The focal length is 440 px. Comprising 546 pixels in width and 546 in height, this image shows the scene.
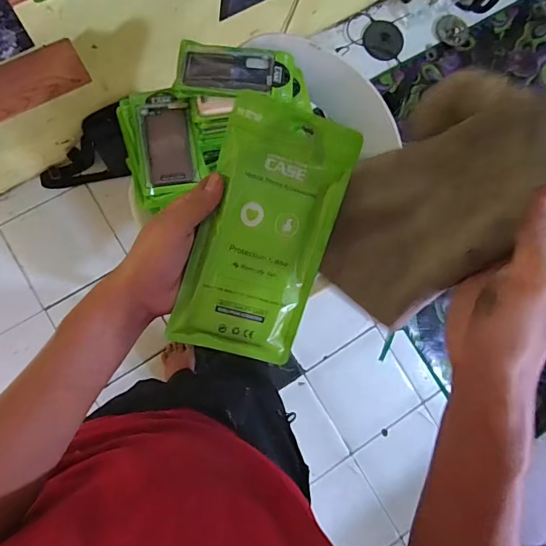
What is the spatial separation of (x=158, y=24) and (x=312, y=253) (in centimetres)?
89.2

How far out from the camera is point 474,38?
1.622 m

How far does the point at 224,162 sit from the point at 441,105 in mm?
171

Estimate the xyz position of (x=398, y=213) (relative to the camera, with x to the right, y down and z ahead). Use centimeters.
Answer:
(10.4, -5.1, 37.7)

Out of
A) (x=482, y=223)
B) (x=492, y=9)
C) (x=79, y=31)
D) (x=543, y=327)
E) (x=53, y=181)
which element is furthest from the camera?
(x=492, y=9)

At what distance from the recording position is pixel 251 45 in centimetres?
79.5

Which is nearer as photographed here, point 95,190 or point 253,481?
point 253,481

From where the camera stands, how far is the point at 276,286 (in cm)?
37.5

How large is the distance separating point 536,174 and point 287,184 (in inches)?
6.76

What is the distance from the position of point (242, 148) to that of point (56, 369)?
22.4cm

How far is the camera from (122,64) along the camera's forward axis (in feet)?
3.438

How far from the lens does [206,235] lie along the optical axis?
354 mm

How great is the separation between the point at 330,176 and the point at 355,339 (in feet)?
3.664

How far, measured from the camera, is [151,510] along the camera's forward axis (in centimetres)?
32.3

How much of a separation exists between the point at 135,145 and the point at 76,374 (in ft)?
1.747

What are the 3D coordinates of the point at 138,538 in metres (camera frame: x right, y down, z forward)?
(-0.092, 0.177, 0.297)

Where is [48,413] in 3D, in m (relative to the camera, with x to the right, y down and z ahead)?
(-0.172, 0.105, 0.325)

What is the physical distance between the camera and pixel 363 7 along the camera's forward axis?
1554 millimetres

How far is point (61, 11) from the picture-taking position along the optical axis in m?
0.780

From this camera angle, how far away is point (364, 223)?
1.317ft

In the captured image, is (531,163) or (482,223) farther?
(482,223)

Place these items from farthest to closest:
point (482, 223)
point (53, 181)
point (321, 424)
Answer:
point (321, 424) > point (53, 181) > point (482, 223)

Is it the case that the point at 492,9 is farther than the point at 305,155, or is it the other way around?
the point at 492,9
